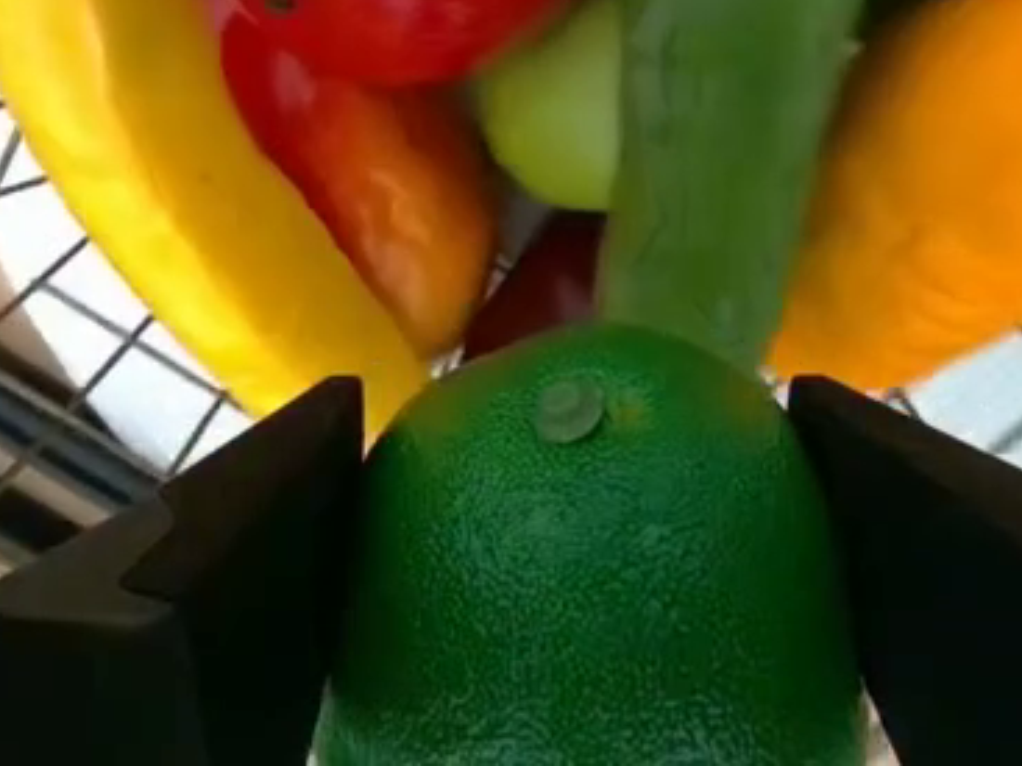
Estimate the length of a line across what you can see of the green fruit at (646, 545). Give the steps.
Physical size: about 4.6 cm
Edges: (357, 545), (831, 545)
Size in the image = 831 - 357 = 474 px
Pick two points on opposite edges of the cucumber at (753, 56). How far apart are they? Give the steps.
Physical size: about 3.1 cm
Edges: (624, 39), (842, 68)
Size in the image = sqrt((842 - 624)^2 + (68 - 39)^2) = 220 px
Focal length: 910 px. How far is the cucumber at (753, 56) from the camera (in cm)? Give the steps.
Distance = focal length * physical size / size in the image = 910 * 3.1 / 220 = 12.8 cm
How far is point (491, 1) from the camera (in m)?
0.142
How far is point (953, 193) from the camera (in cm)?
13.5
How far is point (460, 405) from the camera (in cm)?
9.3
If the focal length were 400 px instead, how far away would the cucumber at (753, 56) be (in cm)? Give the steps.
Distance = focal length * physical size / size in the image = 400 * 3.1 / 220 = 5.6 cm
